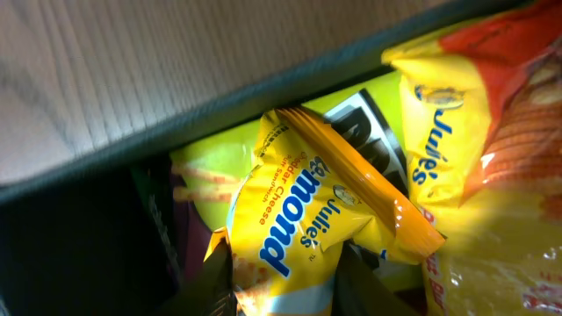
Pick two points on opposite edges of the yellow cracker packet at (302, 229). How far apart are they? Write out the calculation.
True span ~ 5.4 cm
Opposite edges: (236, 295), (369, 163)
Apparent span = sqrt((369 - 236)**2 + (295 - 163)**2) = 187 px
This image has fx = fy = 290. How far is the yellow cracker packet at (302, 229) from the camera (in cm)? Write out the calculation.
Depth = focal length * true span / apparent span = 290 * 5.4 / 187 = 8.4 cm
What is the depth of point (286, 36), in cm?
12.7
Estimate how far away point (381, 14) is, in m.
0.119
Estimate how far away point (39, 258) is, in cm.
7.9
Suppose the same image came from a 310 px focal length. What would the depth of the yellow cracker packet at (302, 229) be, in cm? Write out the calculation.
Depth = focal length * true span / apparent span = 310 * 5.4 / 187 = 9.0 cm
